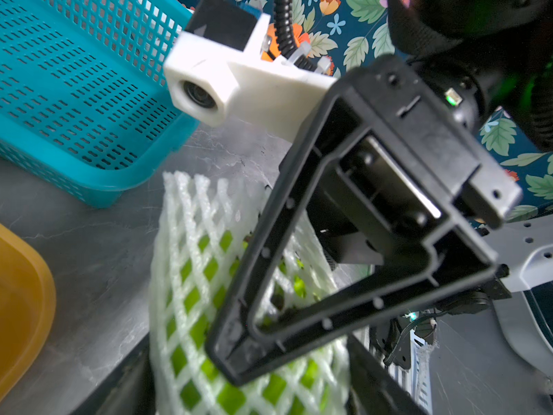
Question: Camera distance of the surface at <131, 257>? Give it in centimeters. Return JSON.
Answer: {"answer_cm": 21.7}

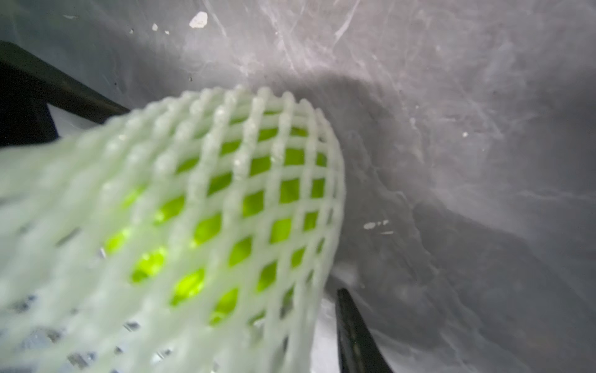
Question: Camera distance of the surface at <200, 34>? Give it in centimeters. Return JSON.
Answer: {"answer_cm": 12.5}

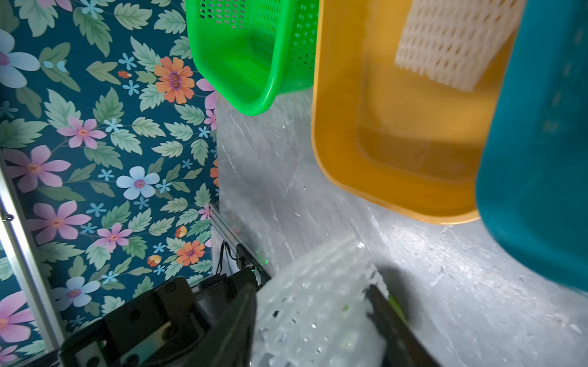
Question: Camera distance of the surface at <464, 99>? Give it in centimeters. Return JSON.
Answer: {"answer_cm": 16.2}

